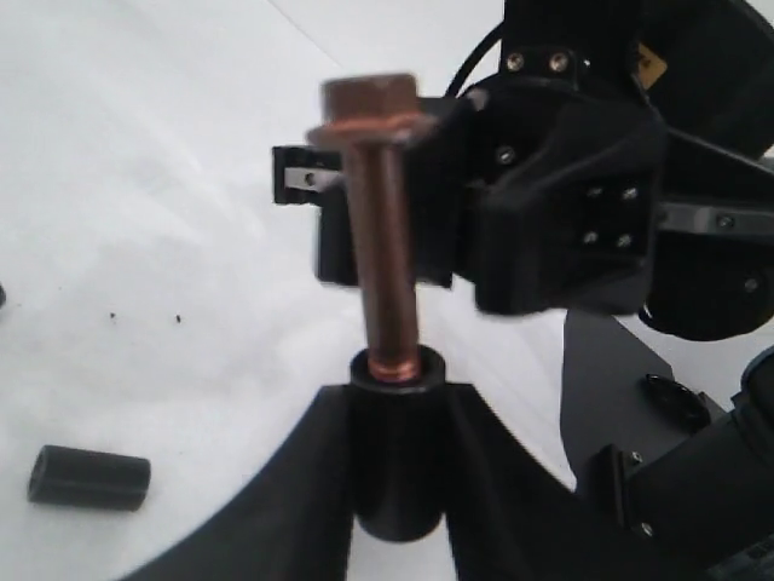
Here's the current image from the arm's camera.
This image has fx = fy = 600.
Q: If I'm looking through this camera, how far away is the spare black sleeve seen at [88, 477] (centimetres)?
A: 19
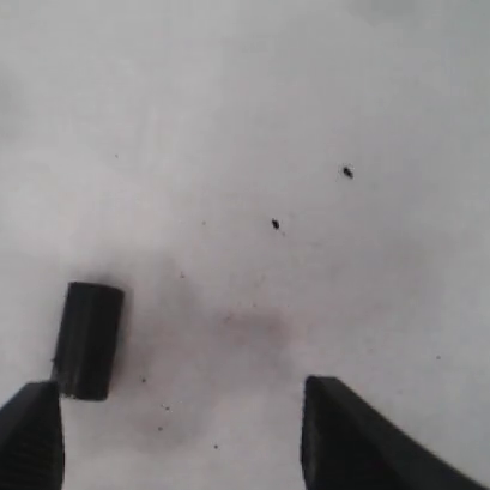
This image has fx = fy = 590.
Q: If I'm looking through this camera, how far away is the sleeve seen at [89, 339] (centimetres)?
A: 17
